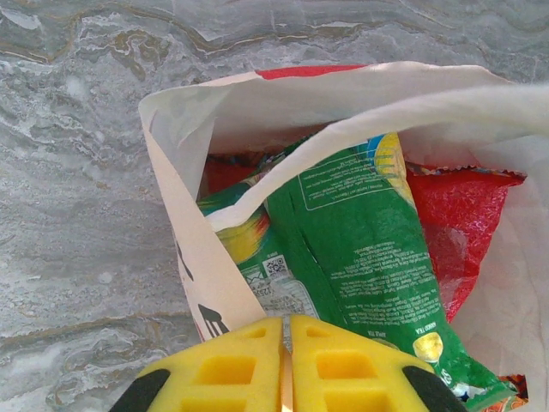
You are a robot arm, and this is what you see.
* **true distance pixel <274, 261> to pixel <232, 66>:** 25 cm.
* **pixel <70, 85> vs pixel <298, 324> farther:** Pixel <70, 85>.
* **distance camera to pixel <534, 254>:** 18 cm.
